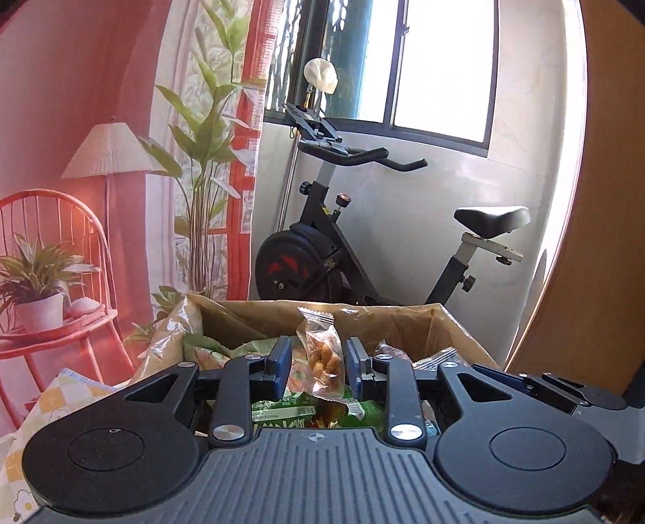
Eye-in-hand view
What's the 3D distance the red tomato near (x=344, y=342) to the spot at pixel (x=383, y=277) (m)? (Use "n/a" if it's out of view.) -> n/a
For this image, determine the depth of the spot at pixel (x=221, y=475). I need it in m. -> The spot at pixel (x=221, y=475) sits about 0.046 meters away.
